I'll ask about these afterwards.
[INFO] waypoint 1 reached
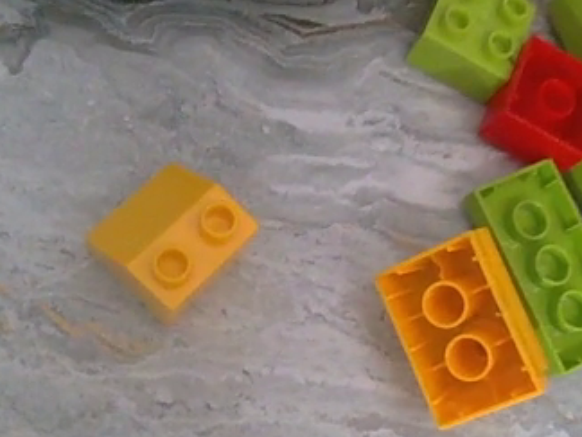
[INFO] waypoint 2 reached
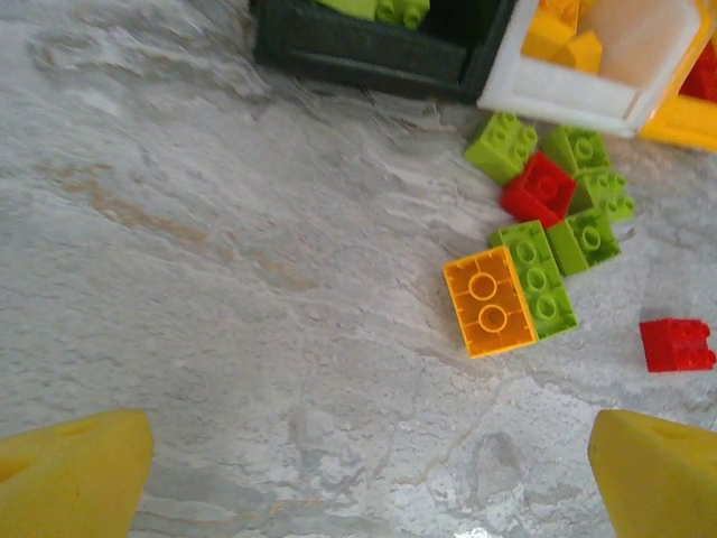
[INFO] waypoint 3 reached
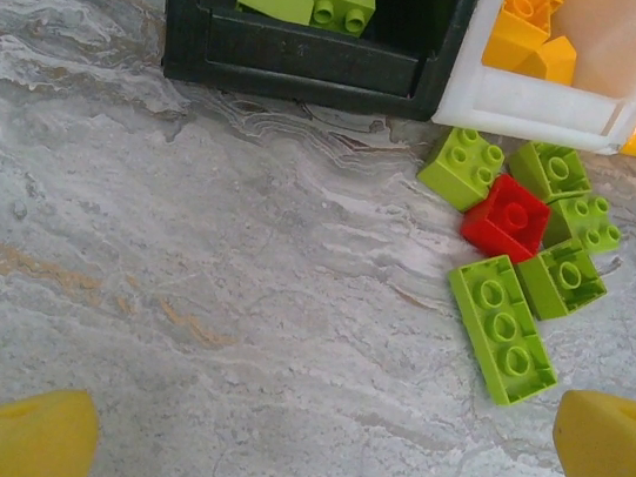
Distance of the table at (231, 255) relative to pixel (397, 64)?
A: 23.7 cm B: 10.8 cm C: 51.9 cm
B
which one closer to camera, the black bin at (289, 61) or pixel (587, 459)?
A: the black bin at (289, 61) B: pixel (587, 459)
B
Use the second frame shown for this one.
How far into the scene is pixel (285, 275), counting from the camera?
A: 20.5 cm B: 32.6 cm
A
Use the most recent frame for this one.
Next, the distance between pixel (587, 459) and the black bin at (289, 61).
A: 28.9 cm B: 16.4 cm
B
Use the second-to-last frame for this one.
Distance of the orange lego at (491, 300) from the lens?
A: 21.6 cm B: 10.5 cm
A
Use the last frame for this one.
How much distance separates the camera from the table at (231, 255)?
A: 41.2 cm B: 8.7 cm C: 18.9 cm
C
